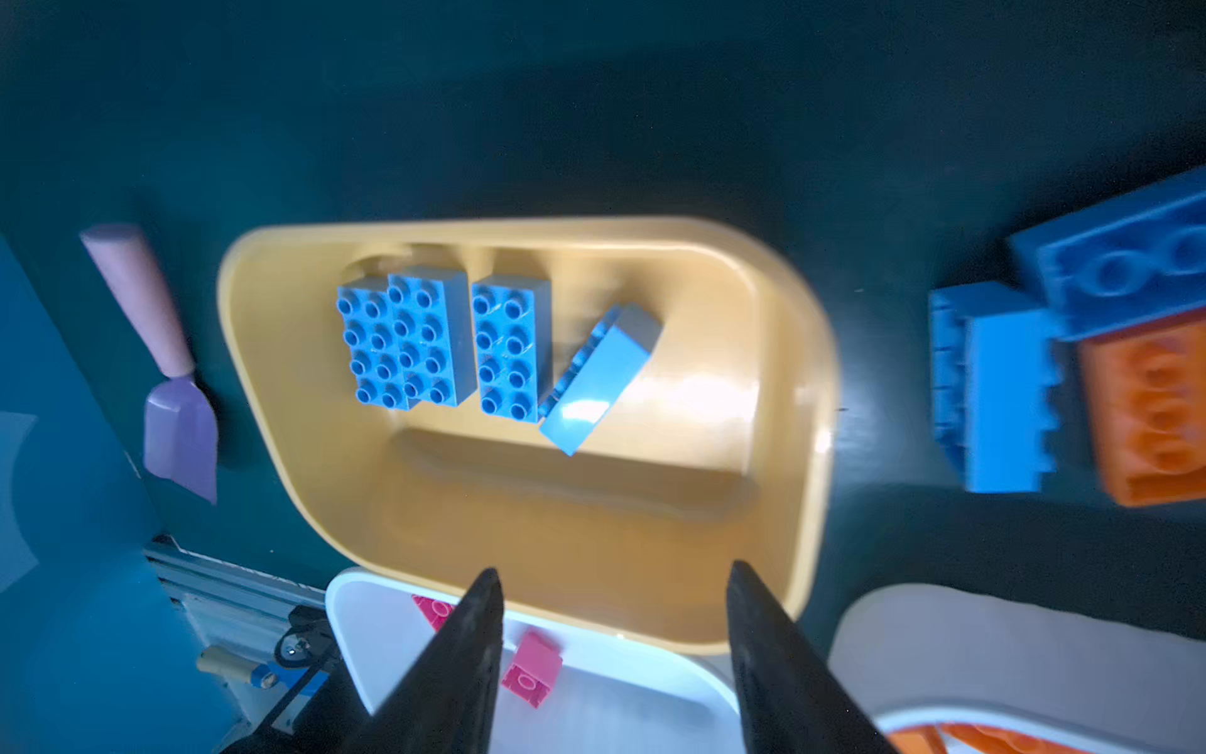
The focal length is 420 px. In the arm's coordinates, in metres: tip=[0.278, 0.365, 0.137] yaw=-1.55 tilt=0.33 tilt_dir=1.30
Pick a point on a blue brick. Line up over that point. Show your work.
Blue brick: pixel (605, 367)
Going straight down, the gripper lands at: (679, 368)
Error right in the image ≈ -0.027 m
Error up in the image ≈ 0.010 m
Image right, in the arm's axes = (cos(yaw), sin(yaw)) = (cos(-1.55), sin(-1.55)) = (0.021, -1.000)
Image up, in the arm's axes = (-sin(yaw), cos(yaw)) = (1.000, 0.021)
Move = error right × image right + error up × image up = -0.027 × (0.021, -1.000) + 0.010 × (1.000, 0.021) = (0.009, 0.027) m
Goal = tip + move = (0.278, 0.365) + (0.009, 0.027) = (0.287, 0.392) m
Length of the move = √(0.009² + 0.027²) = 0.028 m
Already lined up (within 0.02 m)? 0.028 ≥ 0.02, so no
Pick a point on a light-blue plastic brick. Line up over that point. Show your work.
Light-blue plastic brick: pixel (1103, 247)
Going straight down, the gripper lands at: (679, 368)
Error right in the image ≈ 0.127 m
Error up in the image ≈ 0.061 m
Image right, in the arm's axes = (cos(yaw), sin(yaw)) = (cos(-1.55), sin(-1.55)) = (0.021, -1.000)
Image up, in the arm's axes = (-sin(yaw), cos(yaw)) = (1.000, 0.021)
Move = error right × image right + error up × image up = 0.127 × (0.021, -1.000) + 0.061 × (1.000, 0.021) = (0.064, -0.126) m
Goal = tip + move = (0.278, 0.365) + (0.064, -0.126) = (0.342, 0.239) m
Length of the move = √(0.064² + (-0.126)²) = 0.141 m
Already lined up (within 0.02 m)? 0.141 ≥ 0.02, so no
